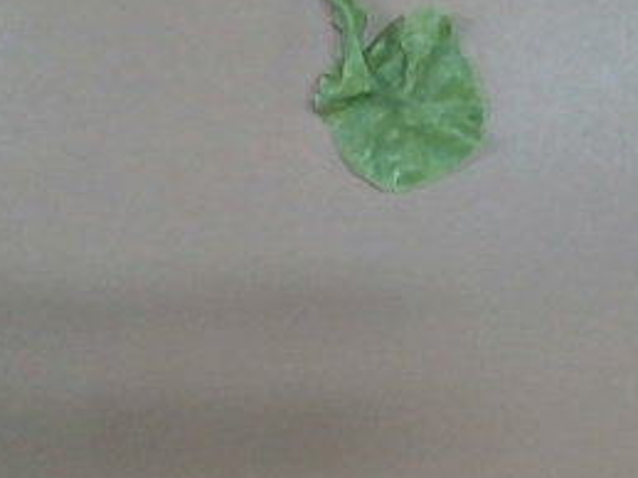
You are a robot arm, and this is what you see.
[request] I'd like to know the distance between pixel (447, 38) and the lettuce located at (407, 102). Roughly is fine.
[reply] Somewhere around 48 millimetres.
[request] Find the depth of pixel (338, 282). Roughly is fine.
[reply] Depth: 634 millimetres.
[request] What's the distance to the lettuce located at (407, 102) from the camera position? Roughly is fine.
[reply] 614 millimetres, roughly.
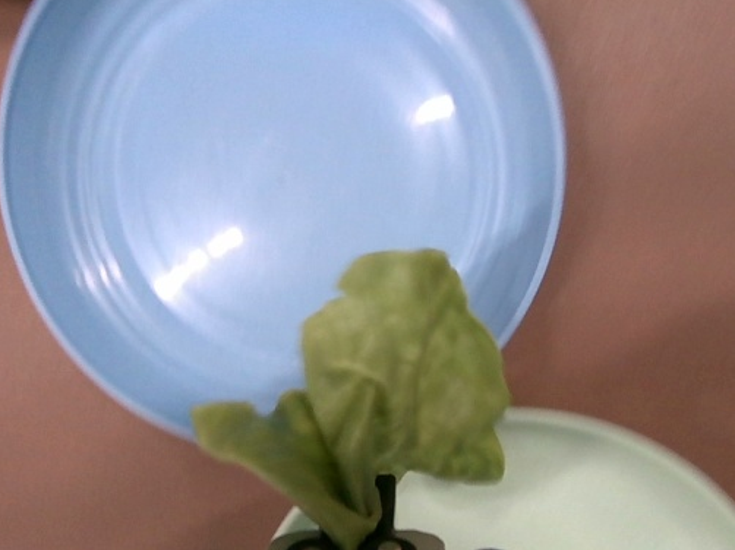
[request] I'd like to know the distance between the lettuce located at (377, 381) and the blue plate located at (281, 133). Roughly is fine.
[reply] Somewhere around 119 millimetres.
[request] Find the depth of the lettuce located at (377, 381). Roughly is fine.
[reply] Depth: 132 millimetres.
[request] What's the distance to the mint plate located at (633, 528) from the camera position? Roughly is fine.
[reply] 203 millimetres, roughly.
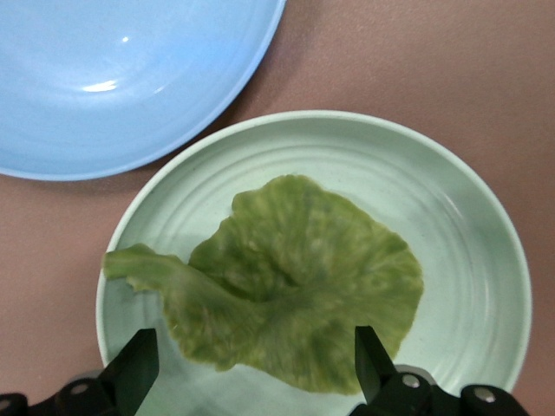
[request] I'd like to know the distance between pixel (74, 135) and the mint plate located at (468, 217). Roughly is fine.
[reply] Somewhere around 183 millimetres.
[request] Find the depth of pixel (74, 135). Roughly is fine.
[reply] Depth: 150 millimetres.
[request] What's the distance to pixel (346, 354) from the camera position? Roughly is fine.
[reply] 171 millimetres, roughly.
